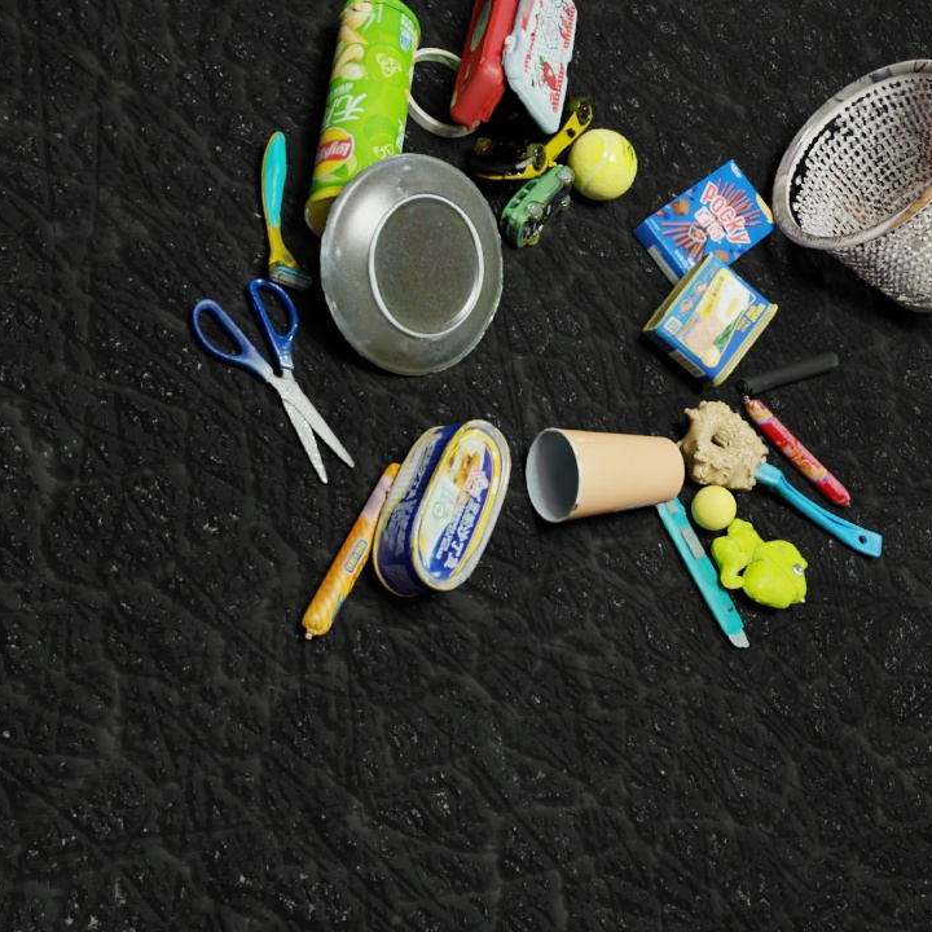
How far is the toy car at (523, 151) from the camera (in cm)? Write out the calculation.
Edges: (467, 173), (593, 116)
True size parallel to the image plane ~ 12.7 cm
Size in the image = sqrt((593 - 467)**2 + (173 - 116)**2) = 138 px
Focal length ~ 1190 px
Distance from the camera = focal length * true size / size in the image = 1190 * 12.7 / 138 = 109.5 cm
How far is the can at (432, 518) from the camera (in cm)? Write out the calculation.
Edges: (477, 419), (405, 596)
True size parallel to the image plane ~ 14.8 cm
Size in the image = sqrt((477 - 405)**2 + (596 - 419)**2) = 191 px
Distance from the camera = focal length * true size / size in the image = 1190 * 14.8 / 191 = 92.2 cm
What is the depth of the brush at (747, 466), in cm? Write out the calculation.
Edges: (698, 405), (877, 557)
True size parallel to the image plane ~ 22.4 cm
Size in the image = sqrt((877 - 698)**2 + (557 - 405)**2) = 235 px
Distance from the camera = focal length * true size / size in the image = 1190 * 22.4 / 235 = 113.4 cm
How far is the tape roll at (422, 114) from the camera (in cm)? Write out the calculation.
Edges: (423, 47), (449, 138)
True size parallel to the image plane ~ 8.6 cm
Size in the image = sqrt((449 - 423)**2 + (138 - 47)**2) = 95 px
Distance from the camera = focal length * true size / size in the image = 1190 * 8.6 / 95 = 107.7 cm
